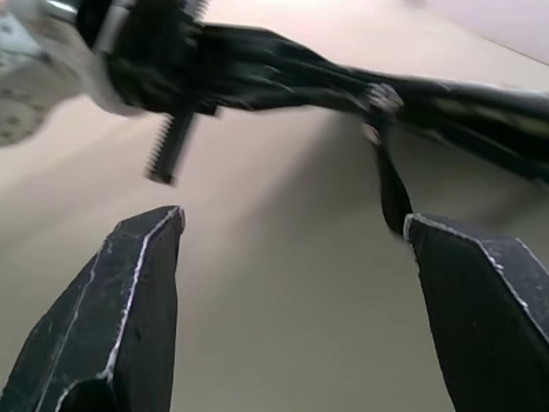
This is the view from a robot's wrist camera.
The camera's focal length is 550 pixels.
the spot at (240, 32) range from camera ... 239 millimeters.
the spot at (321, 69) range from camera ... 226 millimeters.
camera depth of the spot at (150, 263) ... 76 millimeters.
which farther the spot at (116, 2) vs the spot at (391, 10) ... The spot at (391, 10).
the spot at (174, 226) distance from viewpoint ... 90 millimeters.
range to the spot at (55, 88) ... 293 millimeters.
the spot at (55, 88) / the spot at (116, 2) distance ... 92 millimeters.
